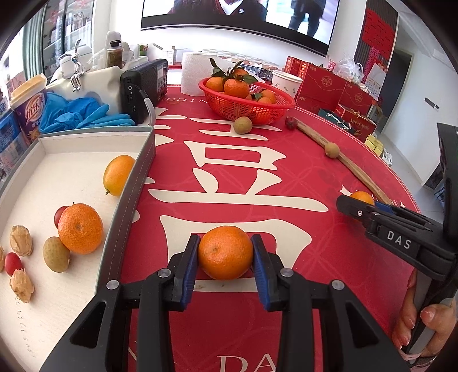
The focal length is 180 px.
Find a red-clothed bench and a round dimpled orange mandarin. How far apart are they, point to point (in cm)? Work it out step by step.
Red-clothed bench: at (286, 186), depth ≈ 18.7 cm
Round dimpled orange mandarin: at (226, 252), depth ≈ 9.7 cm
Gap in the image plane ≈ 8.0 cm
Depth gap = 18.7 − 9.7 = 9.0 cm
Straight-line distance = √(gap in the image plane² + depth gap²) = √(8.0² + 9.0²) = 12.0 cm
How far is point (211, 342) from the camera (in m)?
0.084
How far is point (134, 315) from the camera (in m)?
0.090
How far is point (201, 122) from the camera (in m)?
0.257
